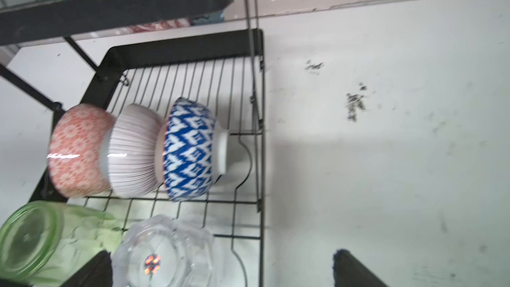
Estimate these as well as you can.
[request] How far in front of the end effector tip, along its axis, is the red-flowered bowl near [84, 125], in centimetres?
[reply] 17.5 cm from the fingertips.
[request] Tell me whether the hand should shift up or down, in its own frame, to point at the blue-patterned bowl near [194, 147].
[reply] Move down.
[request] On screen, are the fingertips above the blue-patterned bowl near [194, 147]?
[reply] No.
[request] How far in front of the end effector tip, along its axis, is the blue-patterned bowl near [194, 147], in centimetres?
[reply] 12.7 cm from the fingertips.
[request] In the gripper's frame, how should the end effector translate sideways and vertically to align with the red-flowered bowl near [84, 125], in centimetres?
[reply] It's 15.9 cm left and 2.1 cm down.
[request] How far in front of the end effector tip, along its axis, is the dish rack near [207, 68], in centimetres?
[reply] 34.9 cm from the fingertips.
